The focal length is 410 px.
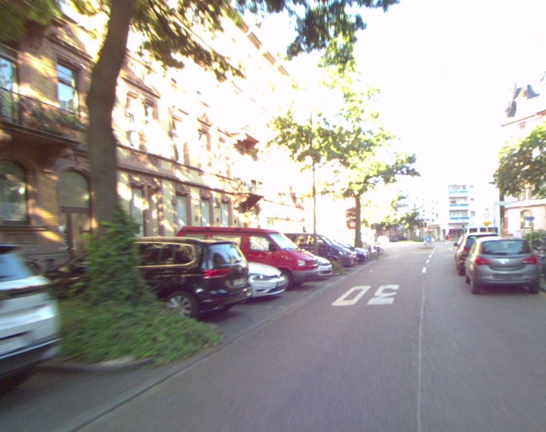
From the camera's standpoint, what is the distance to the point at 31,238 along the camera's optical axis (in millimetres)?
14353

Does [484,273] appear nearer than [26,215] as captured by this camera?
Yes

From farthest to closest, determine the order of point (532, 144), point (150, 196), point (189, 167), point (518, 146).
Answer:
1. point (518, 146)
2. point (532, 144)
3. point (189, 167)
4. point (150, 196)

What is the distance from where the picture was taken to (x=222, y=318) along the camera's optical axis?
9372 millimetres

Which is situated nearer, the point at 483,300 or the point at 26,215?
the point at 483,300

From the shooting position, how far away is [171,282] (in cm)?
803

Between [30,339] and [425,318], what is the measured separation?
618cm

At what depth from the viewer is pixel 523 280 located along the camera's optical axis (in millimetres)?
8505

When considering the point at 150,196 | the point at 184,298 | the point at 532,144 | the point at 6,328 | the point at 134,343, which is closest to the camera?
the point at 6,328

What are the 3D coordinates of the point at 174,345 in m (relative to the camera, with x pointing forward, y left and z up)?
(6.18, 1.30, -1.85)

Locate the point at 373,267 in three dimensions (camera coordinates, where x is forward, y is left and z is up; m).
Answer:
(22.34, -5.86, -2.95)

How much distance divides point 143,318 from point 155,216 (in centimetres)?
1383

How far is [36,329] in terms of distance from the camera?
4712 mm

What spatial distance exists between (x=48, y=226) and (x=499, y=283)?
13.7m

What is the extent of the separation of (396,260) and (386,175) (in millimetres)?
6223

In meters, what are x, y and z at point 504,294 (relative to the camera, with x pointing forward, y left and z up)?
(9.97, -6.43, -2.16)

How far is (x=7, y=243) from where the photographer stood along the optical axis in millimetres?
13655

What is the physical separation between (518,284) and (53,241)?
553 inches

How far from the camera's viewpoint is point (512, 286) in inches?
338

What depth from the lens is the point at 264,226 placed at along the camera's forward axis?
31286 mm

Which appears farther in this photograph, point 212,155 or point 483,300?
point 212,155

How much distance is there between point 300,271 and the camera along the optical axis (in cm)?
1254

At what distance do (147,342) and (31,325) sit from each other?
1.62m
